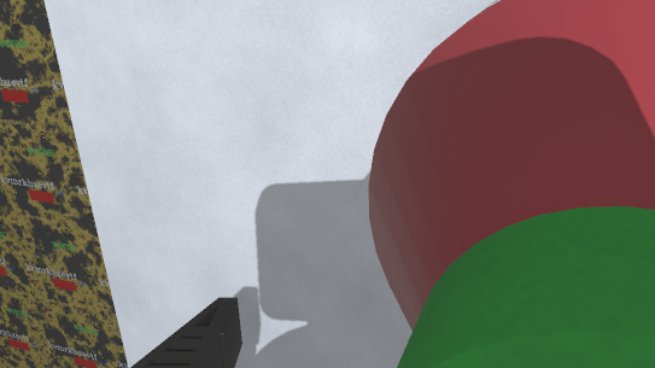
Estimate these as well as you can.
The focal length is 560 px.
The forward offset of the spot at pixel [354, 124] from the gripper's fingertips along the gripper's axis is 1.1 in.
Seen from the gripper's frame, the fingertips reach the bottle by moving 0.5 in to the right, 3.4 in up and 3.6 in back.
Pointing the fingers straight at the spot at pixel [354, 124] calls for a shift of 0.3 in to the left and 2.0 in up.
